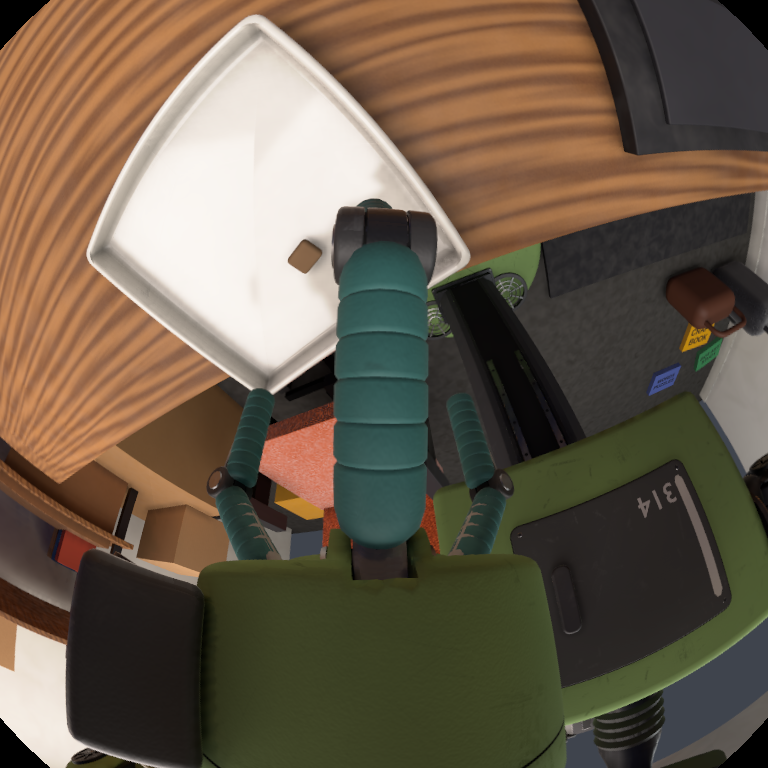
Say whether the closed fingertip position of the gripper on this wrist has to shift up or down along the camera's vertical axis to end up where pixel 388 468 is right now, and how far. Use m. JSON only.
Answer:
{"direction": "down", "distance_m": 0.024}

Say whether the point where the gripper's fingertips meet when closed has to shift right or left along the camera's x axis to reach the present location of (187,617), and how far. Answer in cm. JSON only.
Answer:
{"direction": "left", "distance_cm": 2.1}

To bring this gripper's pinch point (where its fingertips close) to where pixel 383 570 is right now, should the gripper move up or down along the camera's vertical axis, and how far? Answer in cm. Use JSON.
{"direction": "down", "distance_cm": 4.1}

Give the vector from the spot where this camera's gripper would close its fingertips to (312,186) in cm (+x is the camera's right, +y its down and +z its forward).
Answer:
(-3.8, -11.5, 3.7)

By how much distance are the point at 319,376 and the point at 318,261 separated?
1.14 meters

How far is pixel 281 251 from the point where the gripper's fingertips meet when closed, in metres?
0.12

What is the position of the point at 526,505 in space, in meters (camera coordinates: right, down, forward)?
(0.110, 0.094, 0.207)

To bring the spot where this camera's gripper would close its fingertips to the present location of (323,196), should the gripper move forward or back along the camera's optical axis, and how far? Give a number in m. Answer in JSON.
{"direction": "forward", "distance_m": 0.043}

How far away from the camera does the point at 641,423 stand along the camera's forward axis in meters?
0.19

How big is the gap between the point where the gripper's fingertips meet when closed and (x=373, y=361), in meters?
0.09

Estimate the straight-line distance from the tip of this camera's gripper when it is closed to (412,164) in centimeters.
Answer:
13.6

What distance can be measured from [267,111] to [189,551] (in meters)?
1.39

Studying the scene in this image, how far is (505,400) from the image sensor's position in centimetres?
48.4

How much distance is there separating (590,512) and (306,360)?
0.26 m

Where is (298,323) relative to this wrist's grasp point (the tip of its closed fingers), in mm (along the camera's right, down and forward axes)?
(-62, -37, 114)

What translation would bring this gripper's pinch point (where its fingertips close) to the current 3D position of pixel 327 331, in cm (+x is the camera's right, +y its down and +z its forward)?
(-3.9, -3.0, 12.0)

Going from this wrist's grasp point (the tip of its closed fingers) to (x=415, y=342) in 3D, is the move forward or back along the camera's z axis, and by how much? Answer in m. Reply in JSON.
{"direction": "back", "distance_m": 0.089}

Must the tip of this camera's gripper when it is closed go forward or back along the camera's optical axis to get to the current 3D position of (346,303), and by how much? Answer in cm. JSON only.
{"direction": "back", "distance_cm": 8.8}

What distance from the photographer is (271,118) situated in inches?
5.10

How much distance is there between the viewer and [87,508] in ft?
2.33
